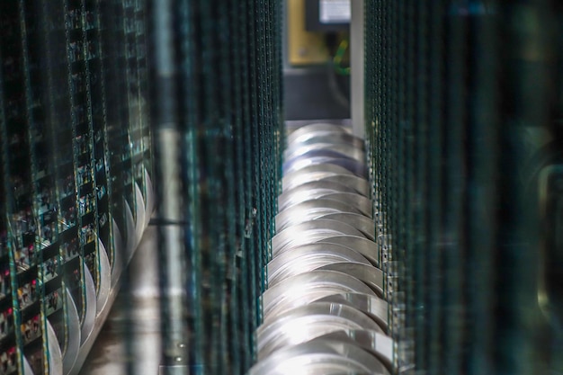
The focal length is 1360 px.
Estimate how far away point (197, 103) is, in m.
0.724
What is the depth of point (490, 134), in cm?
69.4
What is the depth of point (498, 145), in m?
0.693
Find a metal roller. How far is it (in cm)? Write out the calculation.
Location: (309, 325)
Edge pixels: (256, 336), (364, 314)
Size in pixels = sqrt((364 - 256)^2 + (336 - 314)^2) = 110 px
Physical size: about 7.5 cm
Distance from the camera = focal length * physical size / size in pixels = 1360 * 7.5 / 110 = 92.7 cm
